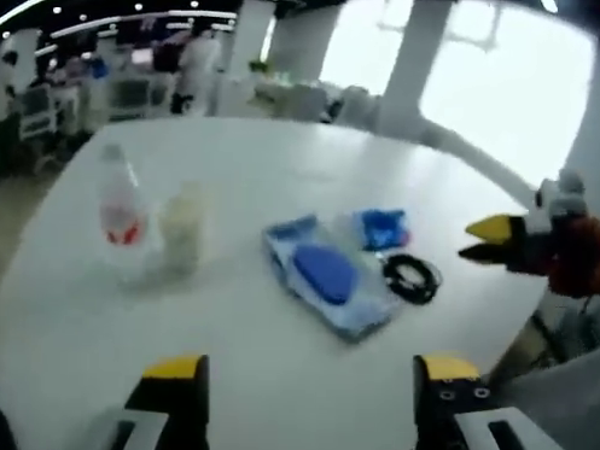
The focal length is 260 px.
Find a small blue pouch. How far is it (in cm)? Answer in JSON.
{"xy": [347, 291], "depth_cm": 34.5}
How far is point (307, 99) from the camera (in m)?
1.38
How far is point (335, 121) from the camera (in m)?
2.21
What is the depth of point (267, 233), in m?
0.39
